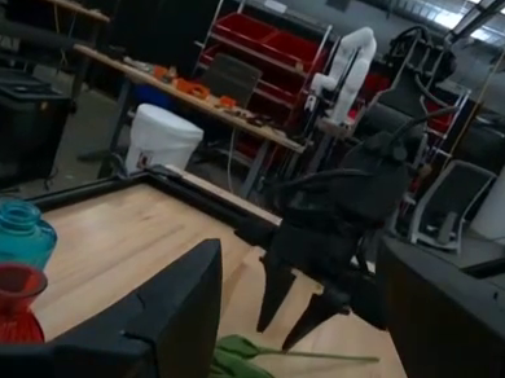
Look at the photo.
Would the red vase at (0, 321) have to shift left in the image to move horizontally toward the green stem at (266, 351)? No.
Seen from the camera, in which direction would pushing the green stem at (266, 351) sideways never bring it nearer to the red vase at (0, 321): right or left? Right.
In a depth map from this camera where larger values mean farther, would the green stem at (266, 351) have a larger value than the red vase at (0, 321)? Yes.
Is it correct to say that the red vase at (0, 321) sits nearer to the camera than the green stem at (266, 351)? Yes.
